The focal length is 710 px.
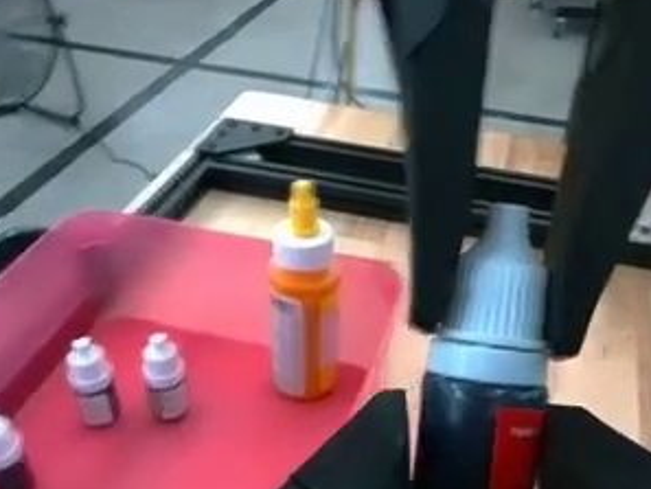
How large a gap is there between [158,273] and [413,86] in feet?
1.101

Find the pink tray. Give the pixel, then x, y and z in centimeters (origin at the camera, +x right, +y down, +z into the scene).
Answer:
(183,459), at (-6.8, 10.4, 34.7)

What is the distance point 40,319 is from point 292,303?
5.47 inches

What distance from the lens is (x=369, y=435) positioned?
0.086m

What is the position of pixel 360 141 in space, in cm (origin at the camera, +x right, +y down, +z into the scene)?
(3.2, -8.8, 62.0)

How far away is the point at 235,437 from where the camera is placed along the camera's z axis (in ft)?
1.171

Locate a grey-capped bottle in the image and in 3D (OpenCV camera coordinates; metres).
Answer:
(481, 389), at (0.021, 0.020, 0.094)

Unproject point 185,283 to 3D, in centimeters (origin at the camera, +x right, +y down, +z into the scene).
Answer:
(-7.8, 2.3, 41.3)

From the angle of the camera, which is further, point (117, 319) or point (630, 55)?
point (117, 319)

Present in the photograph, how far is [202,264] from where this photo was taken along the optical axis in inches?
15.82

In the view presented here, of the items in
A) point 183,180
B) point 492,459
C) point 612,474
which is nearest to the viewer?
point 612,474

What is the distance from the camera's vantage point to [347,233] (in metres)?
0.510

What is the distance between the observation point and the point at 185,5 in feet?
11.955

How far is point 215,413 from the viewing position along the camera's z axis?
1.217ft

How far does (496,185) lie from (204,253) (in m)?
0.250

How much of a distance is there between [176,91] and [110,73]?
0.304m

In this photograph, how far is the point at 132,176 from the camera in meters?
2.299

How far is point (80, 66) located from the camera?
9.795ft

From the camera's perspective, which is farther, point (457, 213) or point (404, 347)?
point (404, 347)
